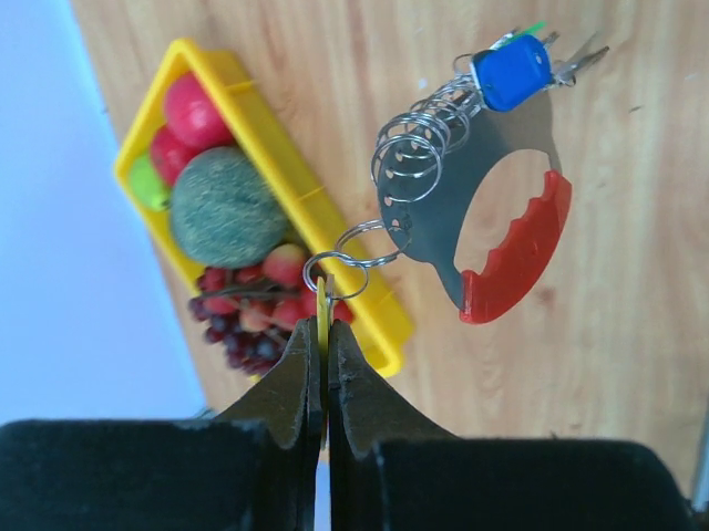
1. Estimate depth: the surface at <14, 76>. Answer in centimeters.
The camera is 58.3 cm from the surface at <14, 76>.
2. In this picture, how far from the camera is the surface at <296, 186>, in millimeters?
That's 453 mm.
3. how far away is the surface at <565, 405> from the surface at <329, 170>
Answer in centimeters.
About 30.6 cm, straight-line.
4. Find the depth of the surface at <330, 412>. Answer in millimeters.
Roughly 87 mm.
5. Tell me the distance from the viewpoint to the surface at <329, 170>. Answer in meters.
Roughly 0.471 m.
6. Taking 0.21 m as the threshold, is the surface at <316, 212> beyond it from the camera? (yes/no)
Yes.
